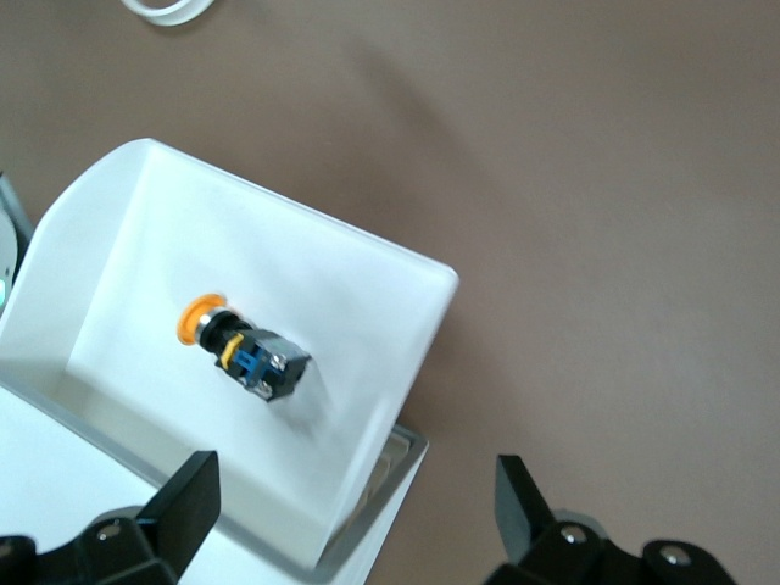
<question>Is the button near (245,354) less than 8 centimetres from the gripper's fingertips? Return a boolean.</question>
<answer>False</answer>
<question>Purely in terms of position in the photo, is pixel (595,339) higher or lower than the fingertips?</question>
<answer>Higher</answer>
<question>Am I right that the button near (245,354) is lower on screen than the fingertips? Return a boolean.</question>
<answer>False</answer>
